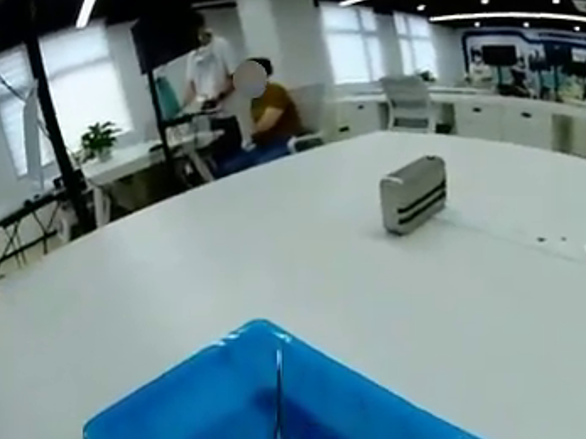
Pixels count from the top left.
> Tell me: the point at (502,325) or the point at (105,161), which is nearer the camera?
the point at (502,325)
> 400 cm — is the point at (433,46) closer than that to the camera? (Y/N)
N
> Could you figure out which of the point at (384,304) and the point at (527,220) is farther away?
the point at (527,220)
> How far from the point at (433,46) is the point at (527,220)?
718.2 cm
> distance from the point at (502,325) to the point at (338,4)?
574.9 cm
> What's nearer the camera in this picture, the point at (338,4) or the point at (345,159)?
the point at (345,159)
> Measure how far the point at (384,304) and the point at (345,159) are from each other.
55.8 cm
